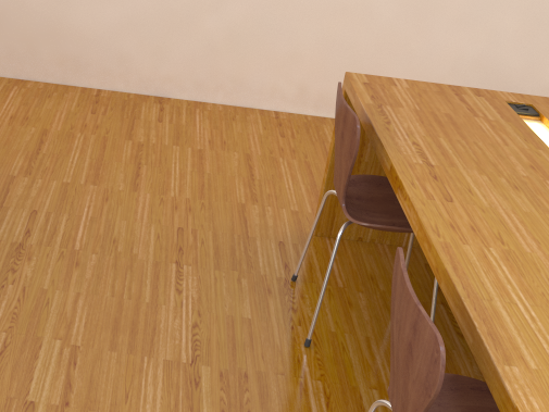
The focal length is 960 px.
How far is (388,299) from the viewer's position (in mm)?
3202

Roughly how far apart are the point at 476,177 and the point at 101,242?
129 cm

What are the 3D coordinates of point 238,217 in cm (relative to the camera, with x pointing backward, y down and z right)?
(-360, 4, -13)

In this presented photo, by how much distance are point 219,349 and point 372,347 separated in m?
0.48

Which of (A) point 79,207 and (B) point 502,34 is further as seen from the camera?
(B) point 502,34

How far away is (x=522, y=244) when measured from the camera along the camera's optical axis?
7.30ft

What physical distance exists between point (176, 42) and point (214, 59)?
20 cm

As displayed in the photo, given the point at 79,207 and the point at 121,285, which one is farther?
the point at 79,207

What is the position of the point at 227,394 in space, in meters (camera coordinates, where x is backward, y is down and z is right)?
(-2.53, 0.50, -0.12)

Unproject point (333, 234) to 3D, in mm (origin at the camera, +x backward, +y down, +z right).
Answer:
(-3572, 105, 212)

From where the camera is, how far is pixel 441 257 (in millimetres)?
2087

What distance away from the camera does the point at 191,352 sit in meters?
2.69

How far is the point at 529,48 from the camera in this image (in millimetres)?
4879

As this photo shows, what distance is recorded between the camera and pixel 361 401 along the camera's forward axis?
262 cm

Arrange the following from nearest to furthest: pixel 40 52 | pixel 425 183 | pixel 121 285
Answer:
pixel 425 183
pixel 121 285
pixel 40 52

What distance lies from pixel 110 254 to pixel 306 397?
36.0 inches

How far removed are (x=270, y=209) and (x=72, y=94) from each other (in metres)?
1.43

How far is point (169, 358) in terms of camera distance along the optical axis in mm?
2642

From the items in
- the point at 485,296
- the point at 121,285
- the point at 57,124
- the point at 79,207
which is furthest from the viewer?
the point at 57,124

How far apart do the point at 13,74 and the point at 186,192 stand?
58.4 inches

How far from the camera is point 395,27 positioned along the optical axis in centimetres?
478

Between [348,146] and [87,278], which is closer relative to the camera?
[348,146]

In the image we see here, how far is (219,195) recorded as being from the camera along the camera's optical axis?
377 centimetres
